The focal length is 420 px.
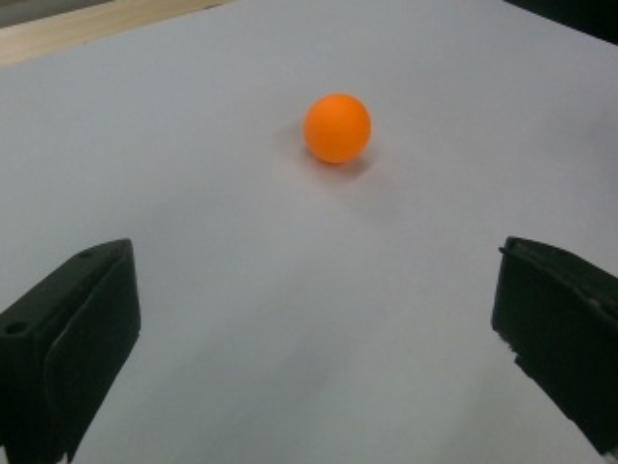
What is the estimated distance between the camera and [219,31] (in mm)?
344

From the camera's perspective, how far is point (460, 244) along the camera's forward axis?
0.775 feet

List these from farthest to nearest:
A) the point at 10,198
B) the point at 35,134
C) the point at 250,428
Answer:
the point at 35,134
the point at 10,198
the point at 250,428

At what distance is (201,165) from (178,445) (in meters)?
0.152

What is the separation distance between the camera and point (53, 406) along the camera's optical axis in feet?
0.202

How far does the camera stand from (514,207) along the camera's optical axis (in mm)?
261

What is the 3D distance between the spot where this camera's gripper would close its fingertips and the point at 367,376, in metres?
0.090

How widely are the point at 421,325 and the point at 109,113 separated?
227 millimetres

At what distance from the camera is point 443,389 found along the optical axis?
0.600ft

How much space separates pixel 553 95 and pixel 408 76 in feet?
0.390

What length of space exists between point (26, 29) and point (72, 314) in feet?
1.299

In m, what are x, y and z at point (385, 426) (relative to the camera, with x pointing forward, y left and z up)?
(0.169, -0.030, -0.077)

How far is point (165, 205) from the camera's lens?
0.729ft

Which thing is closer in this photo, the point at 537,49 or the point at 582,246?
the point at 582,246

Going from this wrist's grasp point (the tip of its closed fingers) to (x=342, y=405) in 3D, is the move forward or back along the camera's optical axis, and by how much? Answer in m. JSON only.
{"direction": "forward", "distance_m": 0.058}

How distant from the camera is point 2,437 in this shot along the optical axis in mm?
59

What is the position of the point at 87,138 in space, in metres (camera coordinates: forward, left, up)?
(0.245, 0.135, 0.057)

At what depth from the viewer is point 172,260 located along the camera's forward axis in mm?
202

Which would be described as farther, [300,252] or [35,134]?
[35,134]

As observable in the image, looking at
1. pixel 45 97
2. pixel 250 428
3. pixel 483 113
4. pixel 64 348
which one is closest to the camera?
pixel 64 348

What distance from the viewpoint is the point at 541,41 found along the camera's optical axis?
0.418 m

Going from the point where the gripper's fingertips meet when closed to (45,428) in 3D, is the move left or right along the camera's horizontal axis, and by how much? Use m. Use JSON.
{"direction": "left", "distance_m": 0.041}

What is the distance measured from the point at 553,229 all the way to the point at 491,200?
1.46 inches

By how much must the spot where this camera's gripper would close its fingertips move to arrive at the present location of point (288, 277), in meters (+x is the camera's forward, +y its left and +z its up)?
(0.092, 0.010, -0.015)

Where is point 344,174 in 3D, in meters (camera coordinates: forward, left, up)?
(0.259, -0.021, 0.035)

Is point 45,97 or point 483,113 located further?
point 483,113

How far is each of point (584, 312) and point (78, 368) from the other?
80 mm
